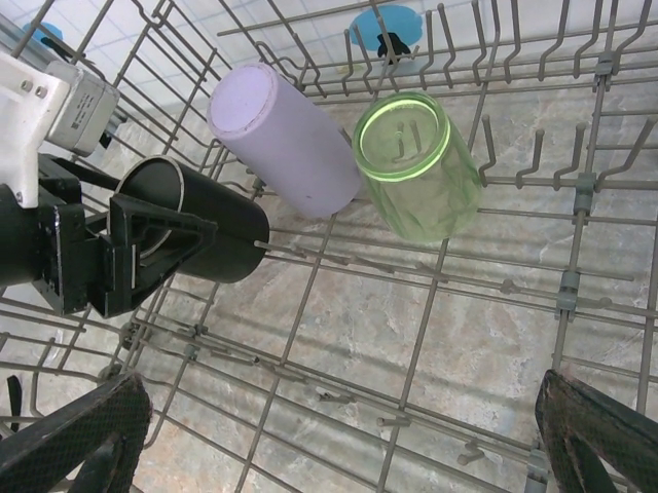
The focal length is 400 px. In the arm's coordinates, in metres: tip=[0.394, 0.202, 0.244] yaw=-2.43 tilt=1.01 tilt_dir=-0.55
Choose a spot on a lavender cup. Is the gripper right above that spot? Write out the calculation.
Lavender cup: pixel (283, 139)
Spot straight below the gripper: (488, 435)
Gap right in the image: about -0.083 m
Gap up in the image: about 0.182 m
Image right, in the arm's axes = (cos(yaw), sin(yaw)) = (cos(-2.43), sin(-2.43)) = (-0.757, -0.653)
Image up, in the arm's axes = (-sin(yaw), cos(yaw)) = (0.653, -0.757)
Move = gap right * image right + gap up * image up = -0.083 * (-0.757, -0.653) + 0.182 * (0.653, -0.757) = (0.182, -0.084) m
Goal = tip + move = (0.394, 0.202) + (0.182, -0.084) = (0.576, 0.118) m
Length of the move = sqrt(0.182^2 + (-0.084)^2) = 0.200 m
Lined up (within 0.02 m)? 0.200 >= 0.02, so no
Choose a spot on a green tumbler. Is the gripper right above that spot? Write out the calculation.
Green tumbler: pixel (416, 164)
Spot straight below the gripper: (488, 435)
Gap right in the image: about 0.001 m
Gap up in the image: about 0.146 m
Image right, in the arm's axes = (cos(yaw), sin(yaw)) = (cos(-2.43), sin(-2.43)) = (-0.757, -0.653)
Image up, in the arm's axes = (-sin(yaw), cos(yaw)) = (0.653, -0.757)
Move = gap right * image right + gap up * image up = 0.001 * (-0.757, -0.653) + 0.146 * (0.653, -0.757) = (0.095, -0.111) m
Goal = tip + move = (0.394, 0.202) + (0.095, -0.111) = (0.489, 0.091) m
Length of the move = sqrt(0.095^2 + (-0.111)^2) = 0.146 m
Lined up (within 0.02 m)? 0.146 >= 0.02, so no
